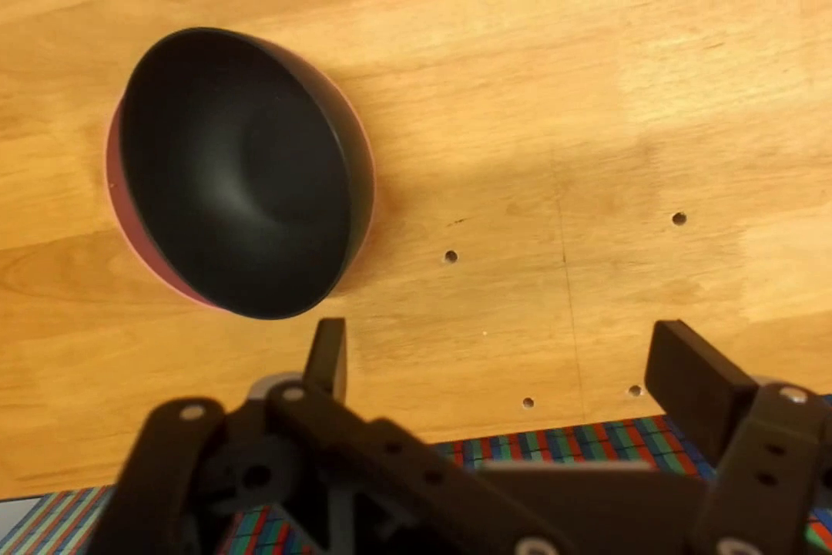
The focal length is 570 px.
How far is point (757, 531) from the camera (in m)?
0.071
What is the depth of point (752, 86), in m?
0.364
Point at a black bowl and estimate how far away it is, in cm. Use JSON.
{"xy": [246, 156], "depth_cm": 39.9}
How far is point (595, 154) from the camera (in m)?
0.385
